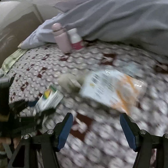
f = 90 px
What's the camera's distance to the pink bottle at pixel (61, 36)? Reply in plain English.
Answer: The distance between the lens and the pink bottle at pixel (61, 36) is 36.7 cm.
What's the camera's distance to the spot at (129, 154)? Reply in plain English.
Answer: The distance between the lens and the spot at (129, 154) is 10.4 cm.
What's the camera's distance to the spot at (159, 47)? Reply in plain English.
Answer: The distance between the lens and the spot at (159, 47) is 15.4 cm.
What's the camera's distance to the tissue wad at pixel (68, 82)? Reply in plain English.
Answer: The distance between the lens and the tissue wad at pixel (68, 82) is 22.7 cm.
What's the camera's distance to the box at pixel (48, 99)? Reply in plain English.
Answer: The distance between the lens and the box at pixel (48, 99) is 20.7 cm.
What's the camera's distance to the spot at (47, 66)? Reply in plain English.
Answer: The distance between the lens and the spot at (47, 66) is 40.4 cm.
